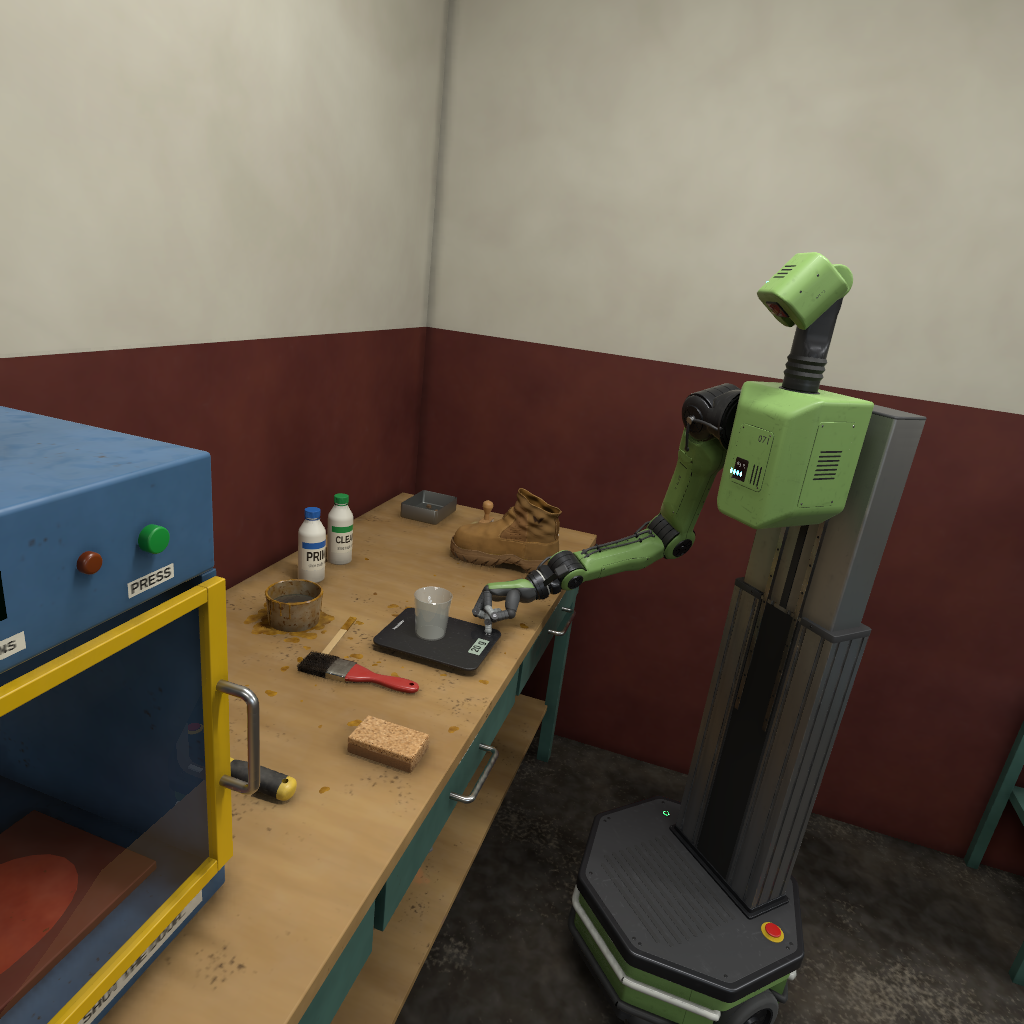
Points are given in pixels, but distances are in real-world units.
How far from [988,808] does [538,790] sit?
4.396 ft

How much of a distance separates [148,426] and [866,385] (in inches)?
67.71

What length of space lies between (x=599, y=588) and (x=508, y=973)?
3.571ft

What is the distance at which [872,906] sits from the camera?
188.8 cm

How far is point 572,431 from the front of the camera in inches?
82.93

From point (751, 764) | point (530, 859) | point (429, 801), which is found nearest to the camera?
point (429, 801)

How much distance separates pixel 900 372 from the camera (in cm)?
178.6

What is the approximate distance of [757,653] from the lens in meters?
1.46

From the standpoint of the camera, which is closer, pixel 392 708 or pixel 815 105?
pixel 392 708

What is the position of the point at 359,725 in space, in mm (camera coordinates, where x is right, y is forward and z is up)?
(-238, 1058, -333)

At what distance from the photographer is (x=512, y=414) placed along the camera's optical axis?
2.15m

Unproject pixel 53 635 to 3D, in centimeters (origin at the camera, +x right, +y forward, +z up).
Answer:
(-34.5, 51.0, -9.3)

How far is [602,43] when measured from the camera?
1.79m

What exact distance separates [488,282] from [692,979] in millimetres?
1834

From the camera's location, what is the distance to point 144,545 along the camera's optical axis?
1.861ft

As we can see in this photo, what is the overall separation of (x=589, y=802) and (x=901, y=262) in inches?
69.70

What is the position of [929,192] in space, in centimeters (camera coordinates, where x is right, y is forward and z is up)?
(102.2, 165.8, 78.2)

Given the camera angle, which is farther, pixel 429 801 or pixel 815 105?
pixel 815 105

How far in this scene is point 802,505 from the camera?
1.17 metres

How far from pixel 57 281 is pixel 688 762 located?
217.7 cm

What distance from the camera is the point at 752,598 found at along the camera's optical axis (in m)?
1.46

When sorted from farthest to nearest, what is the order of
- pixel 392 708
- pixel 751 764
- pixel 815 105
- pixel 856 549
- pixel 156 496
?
1. pixel 815 105
2. pixel 751 764
3. pixel 856 549
4. pixel 392 708
5. pixel 156 496

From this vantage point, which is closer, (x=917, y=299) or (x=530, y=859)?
(x=917, y=299)
